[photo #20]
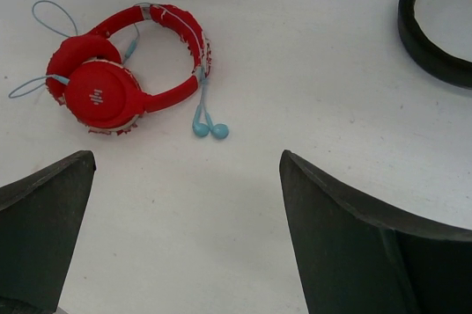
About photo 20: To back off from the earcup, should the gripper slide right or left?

Right

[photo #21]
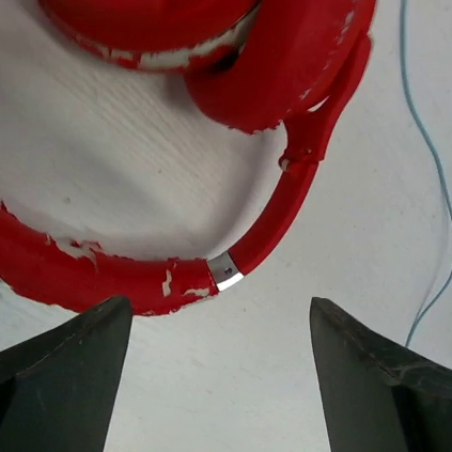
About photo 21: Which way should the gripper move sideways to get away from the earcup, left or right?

Left

